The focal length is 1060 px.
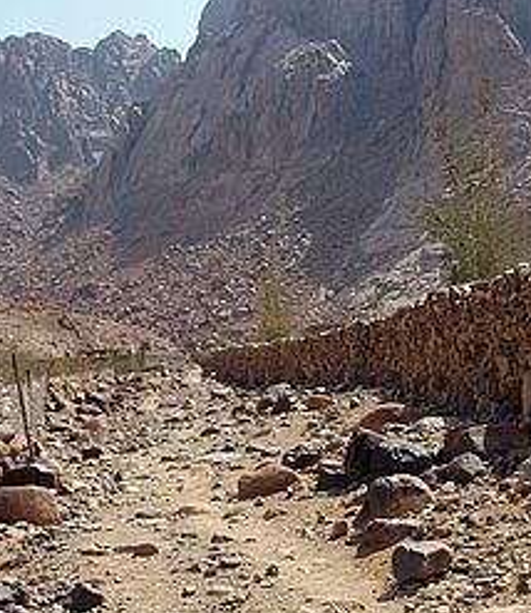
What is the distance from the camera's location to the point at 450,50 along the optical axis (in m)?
62.2

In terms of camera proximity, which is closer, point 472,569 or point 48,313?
point 472,569

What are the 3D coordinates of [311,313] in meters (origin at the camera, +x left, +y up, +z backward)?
(-2.11, -0.34, -47.67)

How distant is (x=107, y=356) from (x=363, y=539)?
32052 mm

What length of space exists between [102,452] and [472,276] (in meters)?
7.87

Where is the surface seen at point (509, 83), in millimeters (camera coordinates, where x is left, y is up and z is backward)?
(-13085, 11959, -55804)

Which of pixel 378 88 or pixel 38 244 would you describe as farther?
pixel 38 244

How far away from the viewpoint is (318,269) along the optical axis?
175 ft

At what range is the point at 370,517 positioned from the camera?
7.50 meters

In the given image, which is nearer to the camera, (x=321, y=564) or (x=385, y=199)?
(x=321, y=564)

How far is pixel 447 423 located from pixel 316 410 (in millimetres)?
5270

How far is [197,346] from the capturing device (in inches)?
2021

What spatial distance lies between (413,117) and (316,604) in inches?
2229

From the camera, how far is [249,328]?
51295 mm

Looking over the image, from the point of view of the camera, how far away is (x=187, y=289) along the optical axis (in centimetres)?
5897

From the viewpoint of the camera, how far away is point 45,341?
4372 centimetres

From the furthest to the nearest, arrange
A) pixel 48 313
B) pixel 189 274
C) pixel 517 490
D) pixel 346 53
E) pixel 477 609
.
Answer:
pixel 346 53, pixel 189 274, pixel 48 313, pixel 517 490, pixel 477 609

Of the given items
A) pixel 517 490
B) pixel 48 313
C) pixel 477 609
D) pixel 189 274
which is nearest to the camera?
pixel 477 609

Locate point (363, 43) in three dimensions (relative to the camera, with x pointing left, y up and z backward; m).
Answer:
(-6.70, 17.74, -71.66)

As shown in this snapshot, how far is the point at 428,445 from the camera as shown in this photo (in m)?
8.99

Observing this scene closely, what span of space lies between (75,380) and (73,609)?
20939 mm

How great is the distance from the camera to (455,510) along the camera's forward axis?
7088 millimetres

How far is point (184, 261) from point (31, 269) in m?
16.8
